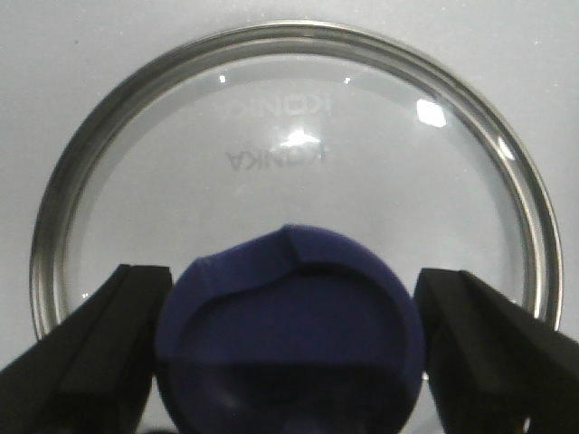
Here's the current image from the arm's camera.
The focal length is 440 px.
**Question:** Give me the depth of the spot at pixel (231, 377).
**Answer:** 9.2 cm

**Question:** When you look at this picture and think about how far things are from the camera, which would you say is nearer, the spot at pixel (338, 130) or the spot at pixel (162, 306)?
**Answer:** the spot at pixel (162, 306)

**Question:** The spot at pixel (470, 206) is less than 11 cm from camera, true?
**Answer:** no

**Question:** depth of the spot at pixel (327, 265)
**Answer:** 9.2 cm

